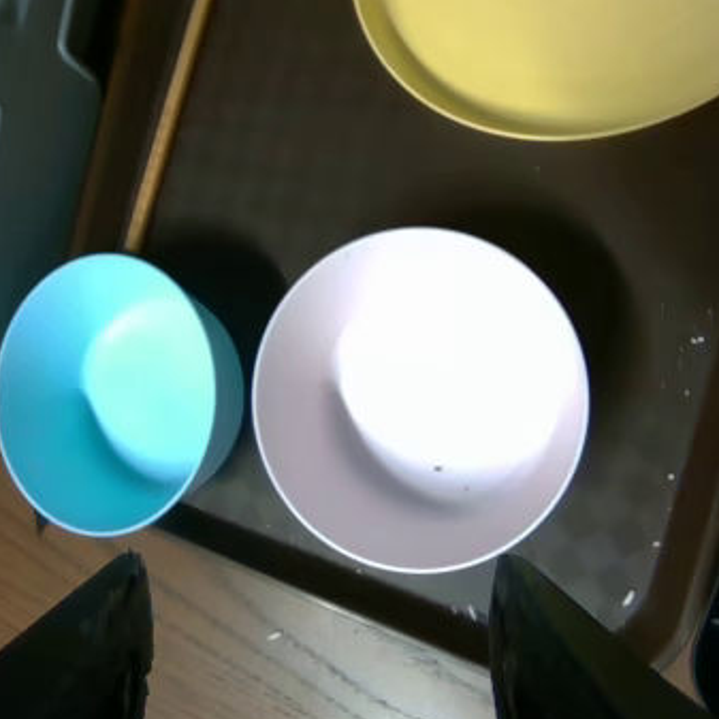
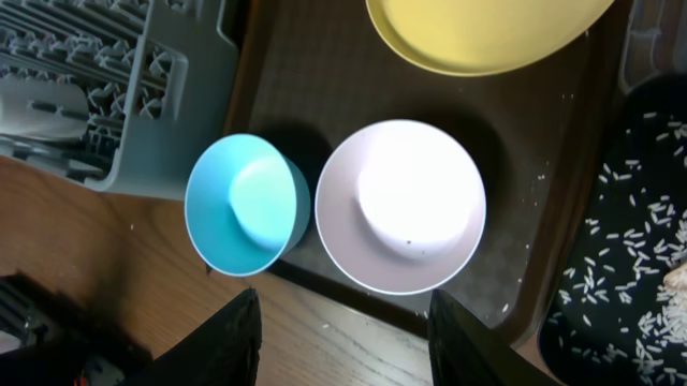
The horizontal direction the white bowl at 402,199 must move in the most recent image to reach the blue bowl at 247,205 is left.
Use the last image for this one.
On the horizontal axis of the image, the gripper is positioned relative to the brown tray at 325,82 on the right.
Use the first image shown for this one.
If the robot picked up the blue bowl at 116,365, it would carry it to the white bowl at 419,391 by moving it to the right in the frame.
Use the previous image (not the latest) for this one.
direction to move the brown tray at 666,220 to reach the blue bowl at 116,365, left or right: left
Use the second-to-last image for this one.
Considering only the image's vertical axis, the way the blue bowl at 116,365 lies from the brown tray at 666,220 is down.
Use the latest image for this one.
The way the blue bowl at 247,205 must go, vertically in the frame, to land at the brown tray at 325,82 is up.
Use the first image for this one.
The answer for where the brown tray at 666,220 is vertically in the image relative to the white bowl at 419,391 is up.
